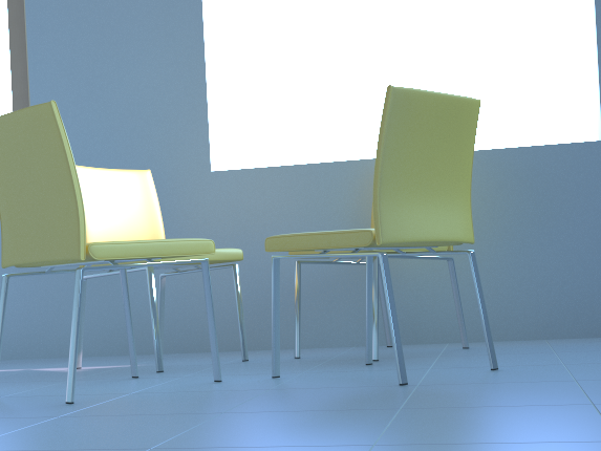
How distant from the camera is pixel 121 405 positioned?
2.04 meters

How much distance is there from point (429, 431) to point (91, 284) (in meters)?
2.52

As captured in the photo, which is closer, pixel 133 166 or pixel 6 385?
pixel 6 385

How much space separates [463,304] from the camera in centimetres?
345

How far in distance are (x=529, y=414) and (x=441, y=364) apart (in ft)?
3.38

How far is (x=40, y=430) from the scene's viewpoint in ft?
5.63

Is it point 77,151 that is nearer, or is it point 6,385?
point 6,385

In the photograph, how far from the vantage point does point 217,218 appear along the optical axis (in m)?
3.67

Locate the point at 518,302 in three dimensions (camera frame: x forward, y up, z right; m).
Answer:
(3.41, -0.28, 0.80)

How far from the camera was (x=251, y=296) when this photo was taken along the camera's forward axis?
143 inches

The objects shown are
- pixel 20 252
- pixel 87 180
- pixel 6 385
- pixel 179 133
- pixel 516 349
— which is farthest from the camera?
pixel 179 133

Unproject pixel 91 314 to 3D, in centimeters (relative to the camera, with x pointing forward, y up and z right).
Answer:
(376, -36, -85)

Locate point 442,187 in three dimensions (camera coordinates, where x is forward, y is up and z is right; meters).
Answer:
(2.33, 0.09, 0.35)

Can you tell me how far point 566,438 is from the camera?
1.34 m

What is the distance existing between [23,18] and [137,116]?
69 centimetres

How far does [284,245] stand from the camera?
7.97 feet

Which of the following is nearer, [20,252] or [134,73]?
[20,252]

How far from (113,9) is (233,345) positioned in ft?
4.70

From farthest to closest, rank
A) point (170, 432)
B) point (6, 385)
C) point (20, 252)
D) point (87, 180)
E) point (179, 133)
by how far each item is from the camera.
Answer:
point (179, 133)
point (87, 180)
point (6, 385)
point (20, 252)
point (170, 432)

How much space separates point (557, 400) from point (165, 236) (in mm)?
2222

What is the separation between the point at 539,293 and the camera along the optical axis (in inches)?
134

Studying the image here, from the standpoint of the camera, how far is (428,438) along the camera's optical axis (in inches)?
55.3

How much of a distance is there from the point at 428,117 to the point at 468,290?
4.36 feet
